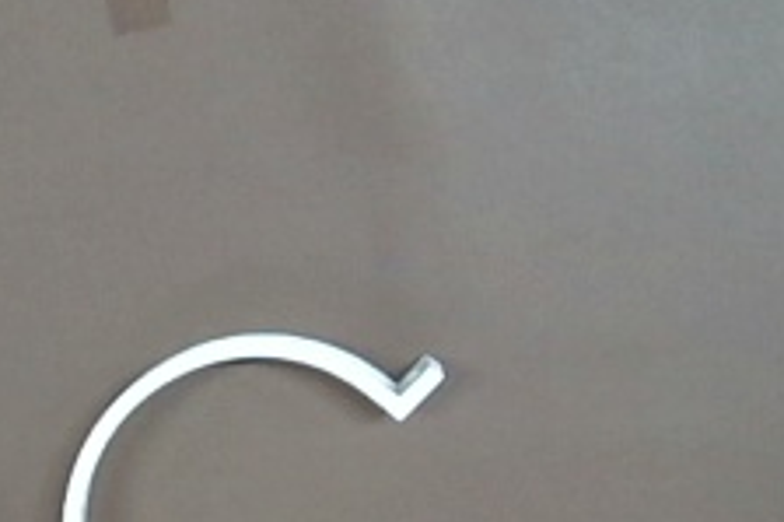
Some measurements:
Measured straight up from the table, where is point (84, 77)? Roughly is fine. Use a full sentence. Point (84, 77) is 0 cm above the table.
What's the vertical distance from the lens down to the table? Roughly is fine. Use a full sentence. The camera is 56 cm above the table.
